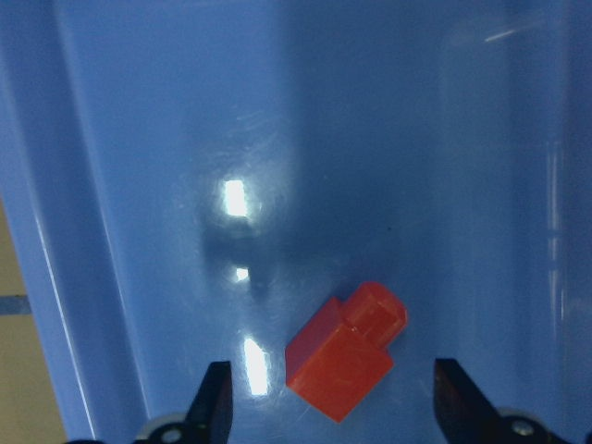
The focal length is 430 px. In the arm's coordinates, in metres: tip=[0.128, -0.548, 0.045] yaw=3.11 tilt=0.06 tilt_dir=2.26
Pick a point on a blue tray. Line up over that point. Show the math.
Blue tray: pixel (139, 185)
Going straight down, the gripper lands at: (325, 348)
Gap right in the picture ≈ -0.082 m
Gap up in the picture ≈ 0.070 m
Picture right, in the arm's axes = (cos(yaw), sin(yaw)) = (cos(3.11), sin(3.11)) = (-1.000, 0.032)
Picture up, in the arm's axes = (-sin(yaw), cos(yaw)) = (-0.032, -1.000)
Move = gap right · picture right + gap up · picture up = -0.082 · (-1.000, 0.032) + 0.070 · (-0.032, -1.000) = (0.080, -0.073) m
Goal = tip + move = (0.128, -0.548) + (0.080, -0.073) = (0.208, -0.621) m
Distance to move = √(0.080² + (-0.073)²) = 0.108 m
Already lined up (within 0.02 m)? 0.108 ≥ 0.02, so no
